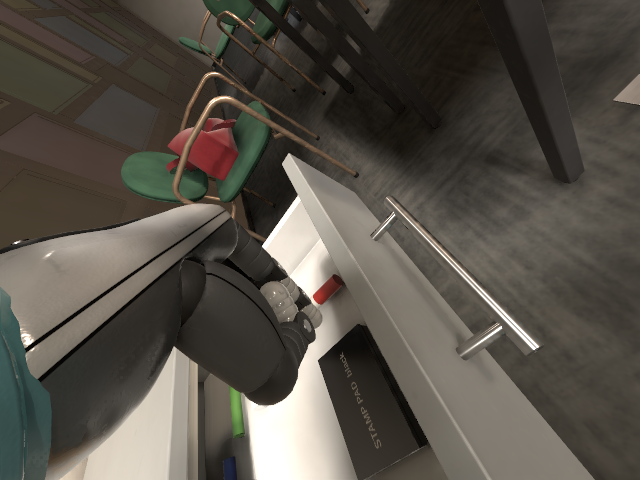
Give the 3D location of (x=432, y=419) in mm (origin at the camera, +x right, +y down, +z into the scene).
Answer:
(54, 86, 125)

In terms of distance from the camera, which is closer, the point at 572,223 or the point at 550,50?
the point at 550,50

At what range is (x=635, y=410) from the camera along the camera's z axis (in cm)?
45.7

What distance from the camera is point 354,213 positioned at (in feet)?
0.990

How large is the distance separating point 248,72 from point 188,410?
407.1 centimetres

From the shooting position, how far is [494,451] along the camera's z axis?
119 millimetres

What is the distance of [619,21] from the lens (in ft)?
2.076

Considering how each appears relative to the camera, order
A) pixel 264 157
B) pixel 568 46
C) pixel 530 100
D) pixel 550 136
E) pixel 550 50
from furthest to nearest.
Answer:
1. pixel 264 157
2. pixel 568 46
3. pixel 550 136
4. pixel 530 100
5. pixel 550 50

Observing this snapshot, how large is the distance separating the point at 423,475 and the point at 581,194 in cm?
70.9

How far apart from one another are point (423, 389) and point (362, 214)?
221 millimetres

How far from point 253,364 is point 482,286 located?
16.5 centimetres

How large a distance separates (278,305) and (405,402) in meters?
0.175

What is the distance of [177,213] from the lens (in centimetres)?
9.9

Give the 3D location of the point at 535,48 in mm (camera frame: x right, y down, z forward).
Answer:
(289, -257, 347)

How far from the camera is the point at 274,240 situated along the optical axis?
361 mm

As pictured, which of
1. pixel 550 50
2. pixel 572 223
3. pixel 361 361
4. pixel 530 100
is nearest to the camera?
pixel 361 361

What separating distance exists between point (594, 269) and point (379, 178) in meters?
0.710

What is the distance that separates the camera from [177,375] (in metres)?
0.343

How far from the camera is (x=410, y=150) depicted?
100.6 cm

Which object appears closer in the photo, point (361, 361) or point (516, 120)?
point (361, 361)

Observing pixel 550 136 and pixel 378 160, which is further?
pixel 378 160

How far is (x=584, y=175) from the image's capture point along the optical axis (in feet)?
1.966

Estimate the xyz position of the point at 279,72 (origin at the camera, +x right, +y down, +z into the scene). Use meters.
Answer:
(-0.389, -1.607, 2.487)
